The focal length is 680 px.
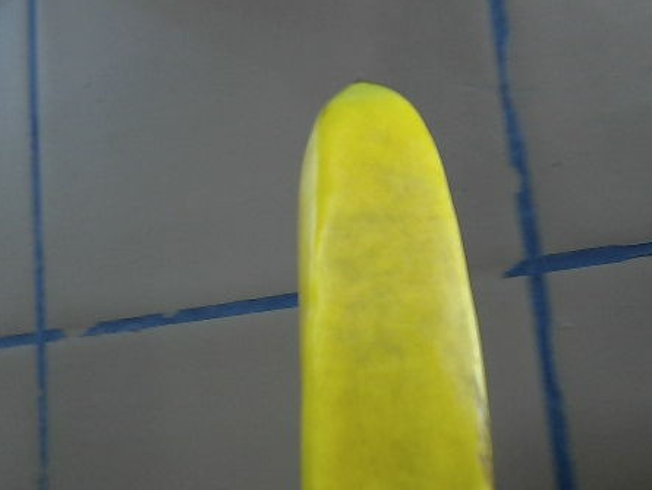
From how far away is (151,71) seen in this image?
547 millimetres

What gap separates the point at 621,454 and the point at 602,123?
0.608 feet

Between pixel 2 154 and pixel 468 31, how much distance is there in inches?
16.47

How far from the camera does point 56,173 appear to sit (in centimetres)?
57.6

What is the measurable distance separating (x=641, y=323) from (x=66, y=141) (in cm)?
46.1

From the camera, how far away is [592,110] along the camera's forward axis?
39.6 cm

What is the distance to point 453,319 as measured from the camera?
12.8 cm

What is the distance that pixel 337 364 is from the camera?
12.6 centimetres

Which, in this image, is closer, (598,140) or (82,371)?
(598,140)

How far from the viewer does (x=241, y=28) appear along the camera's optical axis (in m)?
0.515

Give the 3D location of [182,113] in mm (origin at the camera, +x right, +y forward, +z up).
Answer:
(-110, 527, 101)

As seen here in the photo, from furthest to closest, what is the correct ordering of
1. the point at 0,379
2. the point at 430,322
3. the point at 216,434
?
the point at 0,379 → the point at 216,434 → the point at 430,322

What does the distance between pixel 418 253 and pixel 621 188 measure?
29.3 cm

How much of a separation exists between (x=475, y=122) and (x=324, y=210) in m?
0.310

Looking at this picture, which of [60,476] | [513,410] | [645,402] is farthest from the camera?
[60,476]

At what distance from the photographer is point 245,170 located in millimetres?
494

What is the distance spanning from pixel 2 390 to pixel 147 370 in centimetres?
15.3

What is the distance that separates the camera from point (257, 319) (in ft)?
1.544

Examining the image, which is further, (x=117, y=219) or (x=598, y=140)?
(x=117, y=219)

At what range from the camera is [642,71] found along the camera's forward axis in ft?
1.273

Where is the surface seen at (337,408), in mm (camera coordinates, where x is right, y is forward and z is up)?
(2, 123, -30)

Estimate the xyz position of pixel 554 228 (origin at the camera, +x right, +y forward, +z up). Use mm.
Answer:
(133, 394, 10)

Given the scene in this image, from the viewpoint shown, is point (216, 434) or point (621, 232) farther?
point (216, 434)
